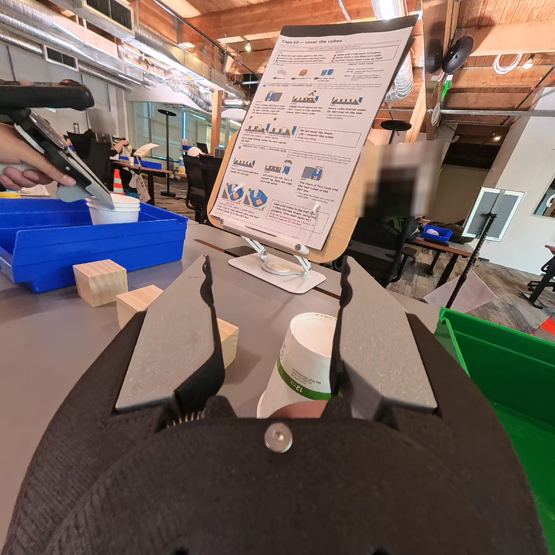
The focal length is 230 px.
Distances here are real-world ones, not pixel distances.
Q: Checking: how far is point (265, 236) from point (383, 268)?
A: Around 62.0 inches.
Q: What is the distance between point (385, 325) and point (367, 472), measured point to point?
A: Around 1.9 inches.
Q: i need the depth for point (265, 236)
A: Around 18.0 inches.
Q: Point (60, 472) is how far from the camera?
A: Around 1.9 inches.
